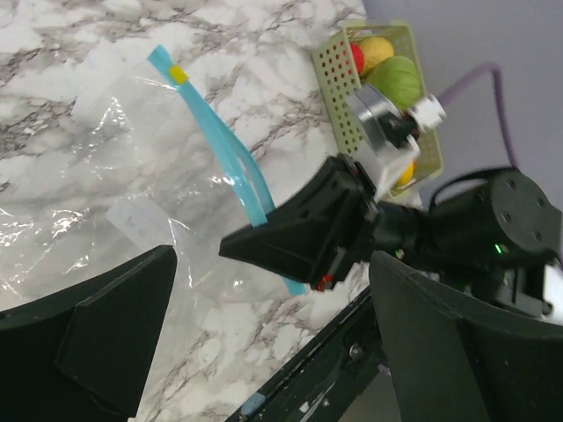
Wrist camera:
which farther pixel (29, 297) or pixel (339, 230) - pixel (29, 297)
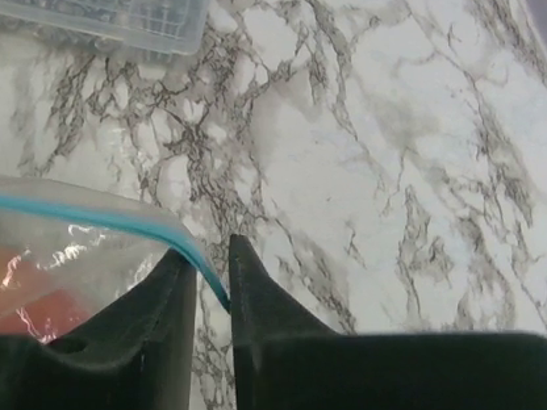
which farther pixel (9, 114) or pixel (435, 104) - pixel (435, 104)
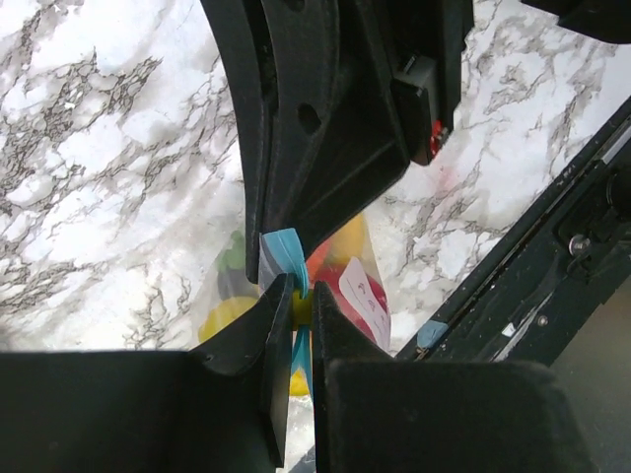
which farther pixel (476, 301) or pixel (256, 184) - pixel (476, 301)
